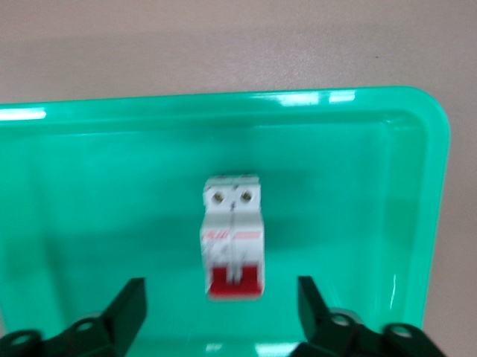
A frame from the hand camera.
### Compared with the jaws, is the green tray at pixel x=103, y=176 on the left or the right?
Left.

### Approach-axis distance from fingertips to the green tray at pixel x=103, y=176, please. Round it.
Around 0.07 metres.

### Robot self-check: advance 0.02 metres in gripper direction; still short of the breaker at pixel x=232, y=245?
No.

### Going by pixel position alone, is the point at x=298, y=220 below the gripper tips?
No.

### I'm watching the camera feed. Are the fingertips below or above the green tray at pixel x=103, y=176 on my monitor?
Below.

